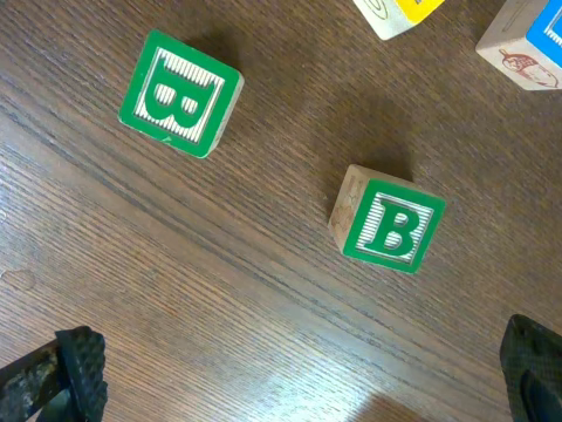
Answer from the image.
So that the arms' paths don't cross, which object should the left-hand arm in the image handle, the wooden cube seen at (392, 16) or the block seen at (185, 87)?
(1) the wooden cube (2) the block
2
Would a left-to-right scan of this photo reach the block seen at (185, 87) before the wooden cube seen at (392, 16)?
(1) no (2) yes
2
